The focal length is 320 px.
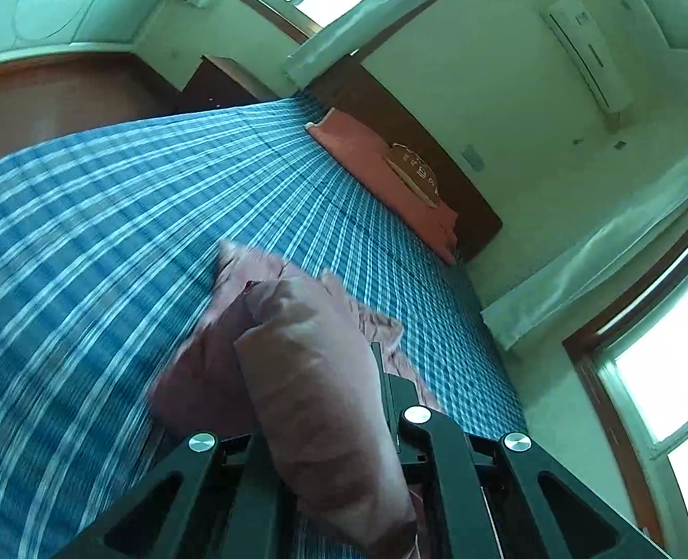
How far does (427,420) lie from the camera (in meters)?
0.079

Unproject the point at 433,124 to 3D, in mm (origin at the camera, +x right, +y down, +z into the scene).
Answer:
(535, -939, 1723)

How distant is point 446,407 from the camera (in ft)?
2.204

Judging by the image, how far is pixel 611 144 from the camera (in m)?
1.446

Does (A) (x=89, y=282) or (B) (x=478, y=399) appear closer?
(A) (x=89, y=282)

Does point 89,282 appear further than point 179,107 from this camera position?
No

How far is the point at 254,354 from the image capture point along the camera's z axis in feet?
0.258

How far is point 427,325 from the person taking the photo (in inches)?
35.19

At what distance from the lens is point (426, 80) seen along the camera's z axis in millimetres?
1581

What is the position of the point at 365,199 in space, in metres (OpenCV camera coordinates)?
(0.086, -0.328, 1.278)

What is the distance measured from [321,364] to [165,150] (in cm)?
57.5

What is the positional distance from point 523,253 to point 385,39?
1.525 metres

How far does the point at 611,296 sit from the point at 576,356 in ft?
1.009

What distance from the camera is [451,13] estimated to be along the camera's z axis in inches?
51.70

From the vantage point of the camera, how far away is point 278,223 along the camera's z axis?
2.087ft

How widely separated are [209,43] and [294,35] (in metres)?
0.553

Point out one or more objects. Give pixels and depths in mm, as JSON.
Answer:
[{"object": "salmon pillow", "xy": [376, 163], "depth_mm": 1435}, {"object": "blue plaid bed", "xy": [102, 230], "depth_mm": 303}, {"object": "air conditioner", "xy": [588, 54], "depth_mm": 1119}, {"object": "dark wooden headboard", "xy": [444, 168], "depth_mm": 1784}, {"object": "pink quilted jacket", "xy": [309, 385], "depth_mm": 71}]

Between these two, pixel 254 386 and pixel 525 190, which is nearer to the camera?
pixel 254 386
